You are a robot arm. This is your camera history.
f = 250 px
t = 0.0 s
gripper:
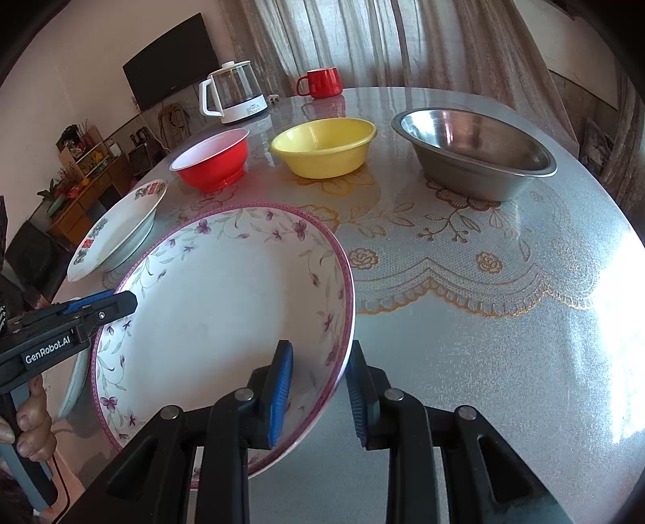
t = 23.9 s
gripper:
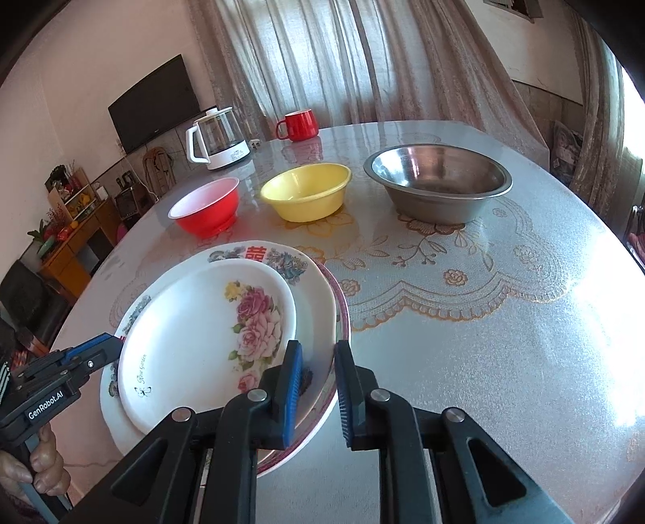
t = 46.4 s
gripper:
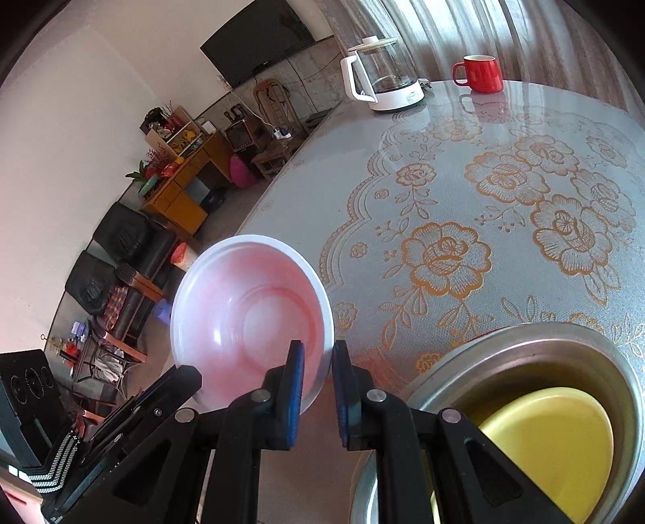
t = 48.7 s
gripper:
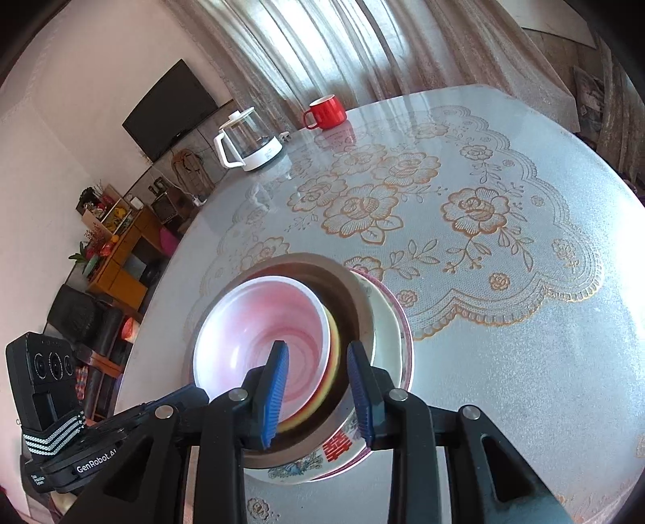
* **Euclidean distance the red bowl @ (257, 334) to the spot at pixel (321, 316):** 0.074 meters
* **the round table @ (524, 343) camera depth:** 0.144 meters
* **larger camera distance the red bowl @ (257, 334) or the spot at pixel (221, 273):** the spot at pixel (221, 273)
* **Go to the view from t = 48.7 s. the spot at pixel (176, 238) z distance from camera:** 2.464 meters
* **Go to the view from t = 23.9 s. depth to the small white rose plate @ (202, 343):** 0.176 meters
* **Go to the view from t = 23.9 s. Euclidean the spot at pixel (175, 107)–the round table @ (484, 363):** 2.388 meters
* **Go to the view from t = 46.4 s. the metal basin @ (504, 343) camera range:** 0.093 meters
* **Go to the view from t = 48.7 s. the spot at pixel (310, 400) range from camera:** 0.133 meters
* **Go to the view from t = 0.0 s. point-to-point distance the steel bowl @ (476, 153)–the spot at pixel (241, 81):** 0.575 meters
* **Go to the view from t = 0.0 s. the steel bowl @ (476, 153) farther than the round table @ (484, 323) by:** 0.087 meters
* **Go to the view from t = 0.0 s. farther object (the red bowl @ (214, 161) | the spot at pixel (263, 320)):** the red bowl @ (214, 161)
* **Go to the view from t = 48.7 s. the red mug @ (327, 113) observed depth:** 0.568 meters
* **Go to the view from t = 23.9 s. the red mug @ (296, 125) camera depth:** 0.597 meters
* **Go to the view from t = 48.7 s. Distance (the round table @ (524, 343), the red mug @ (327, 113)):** 0.680 meters
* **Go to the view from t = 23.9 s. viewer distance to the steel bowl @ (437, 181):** 0.275 meters
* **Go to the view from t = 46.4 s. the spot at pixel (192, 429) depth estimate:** 0.060 meters
